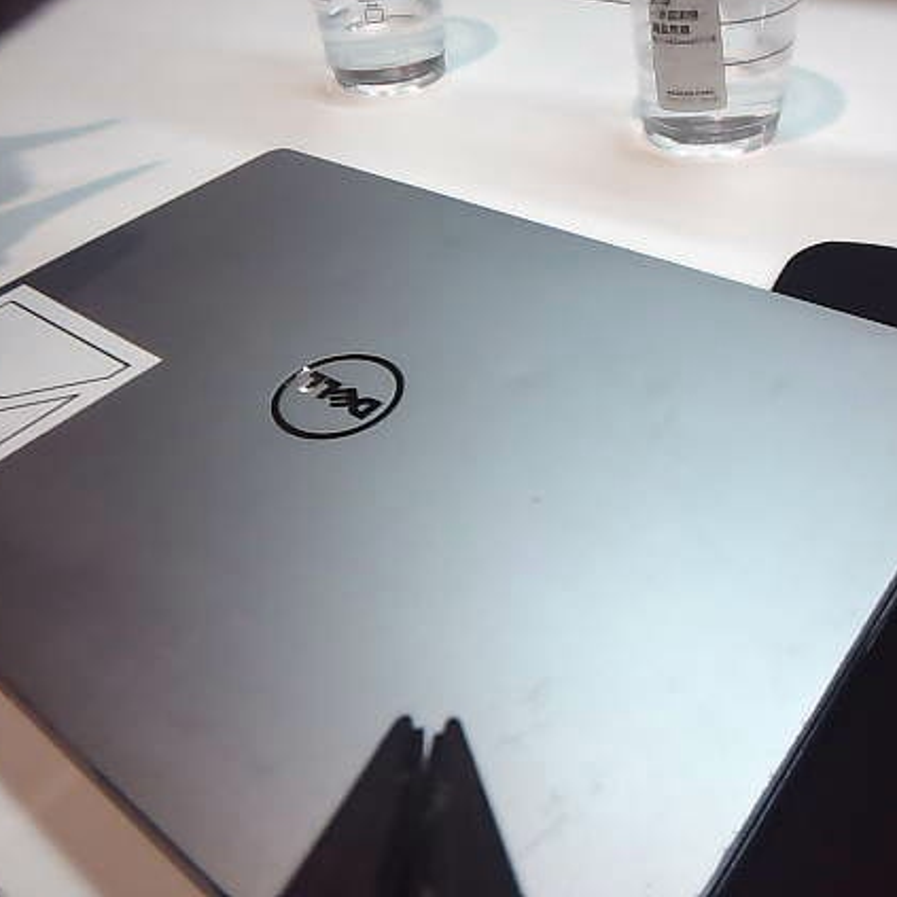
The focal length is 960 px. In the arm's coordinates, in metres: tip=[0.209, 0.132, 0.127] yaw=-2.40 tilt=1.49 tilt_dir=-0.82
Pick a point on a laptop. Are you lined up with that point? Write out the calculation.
Laptop: at (467, 514)
Spot straight below the gripper: below the image
Error right in the image ≈ -0.013 m
Error up in the image ≈ 0.120 m
Image right, in the arm's axes = (cos(yaw), sin(yaw)) = (cos(-2.40), sin(-2.40)) = (-0.737, -0.675)
Image up, in the arm's axes = (-sin(yaw), cos(yaw)) = (0.675, -0.737)
Move = error right * image right + error up * image up = -0.013 * (-0.737, -0.675) + 0.120 * (0.675, -0.737) = (0.091, -0.080) m
Target = tip + move = (0.209, 0.132) + (0.091, -0.080) = (0.300, 0.052) m
Length of the move = sqrt(0.091^2 + (-0.080)^2) = 0.121 m
Lined up (within 0.02 m)? 0.121 >= 0.02, so no
